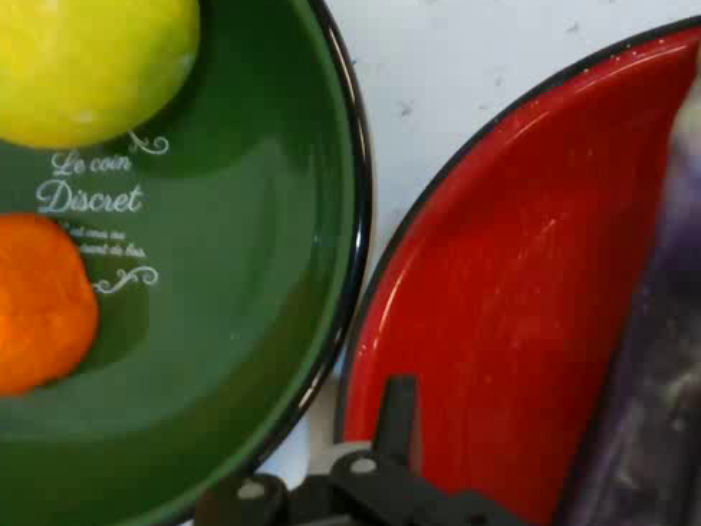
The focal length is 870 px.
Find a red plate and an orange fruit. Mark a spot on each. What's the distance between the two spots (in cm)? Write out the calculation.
Red plate: at (504, 305), depth ≈ 27.3 cm
Orange fruit: at (32, 305), depth ≈ 26.7 cm
Gap in the image plane ≈ 14.5 cm
Depth gap = 27.3 - 26.7 = 0.6 cm
Straight-line distance = √(gap in the image plane² + depth gap²) = √(14.5² + 0.6²) = 14.5 cm
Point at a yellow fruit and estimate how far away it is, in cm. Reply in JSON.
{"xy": [76, 17], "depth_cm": 23.0}
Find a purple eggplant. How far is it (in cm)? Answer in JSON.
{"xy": [693, 291], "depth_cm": 22.4}
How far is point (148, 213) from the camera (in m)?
0.295
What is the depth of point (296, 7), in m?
0.260
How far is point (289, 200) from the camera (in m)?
0.284
